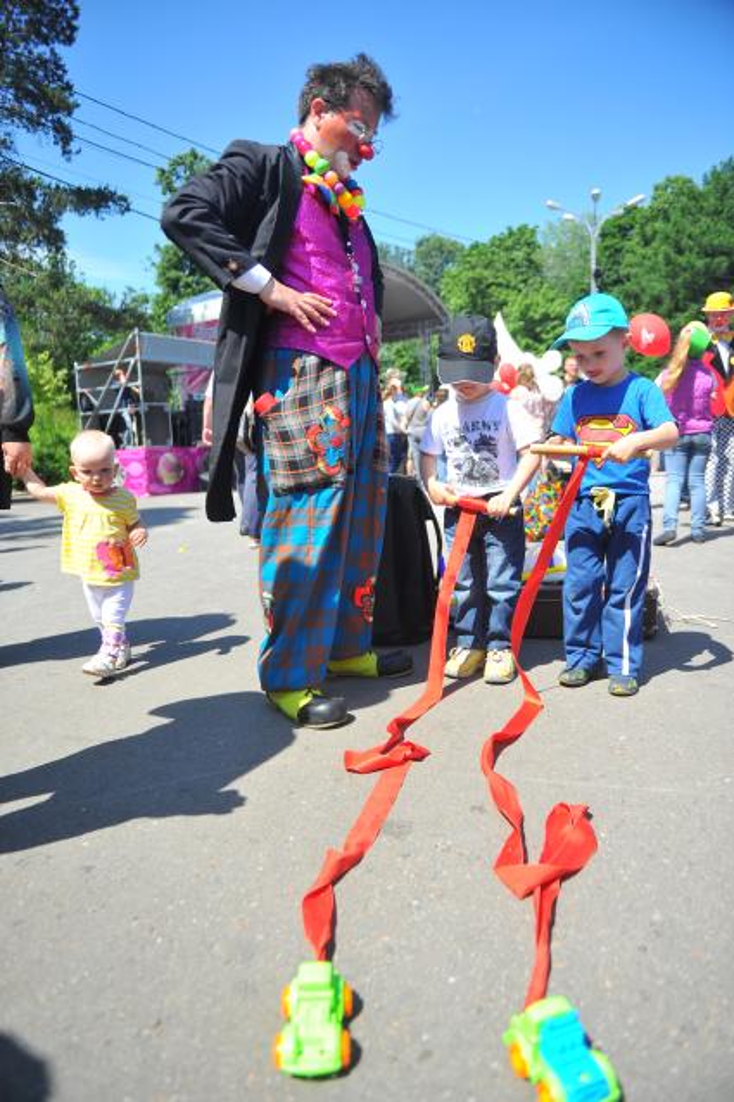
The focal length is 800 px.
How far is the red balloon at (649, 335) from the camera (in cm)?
509.0
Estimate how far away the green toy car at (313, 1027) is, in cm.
143.4
